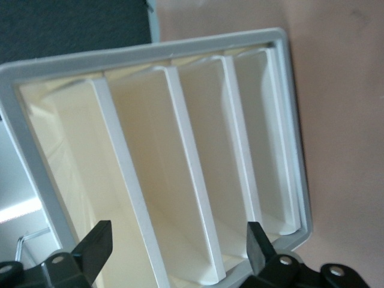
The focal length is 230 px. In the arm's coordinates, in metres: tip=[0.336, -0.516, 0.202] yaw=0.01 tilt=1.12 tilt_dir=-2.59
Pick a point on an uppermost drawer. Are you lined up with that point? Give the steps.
Uppermost drawer: at (66, 156)
Going straight down, the gripper lands at: (352, 149)
Error right in the picture ≈ -0.124 m
Error up in the picture ≈ 0.014 m (measured in the arm's xy plane; from this camera angle, the point appears below the landing spot)
Picture right, in the arm's axes = (cos(yaw), sin(yaw)) = (cos(0.01), sin(0.01)) = (1.000, 0.010)
Picture up, in the arm's axes = (-sin(yaw), cos(yaw)) = (-0.010, 1.000)
Move = error right · picture right + error up · picture up = -0.124 · (1.000, 0.010) + 0.014 · (-0.010, 1.000) = (-0.124, 0.013) m
Goal = tip + move = (0.336, -0.516) + (-0.124, 0.013) = (0.212, -0.503) m
Distance to move = √((-0.124)² + 0.013²) = 0.125 m
Lined up (within 0.02 m)? 0.125 ≥ 0.02, so no
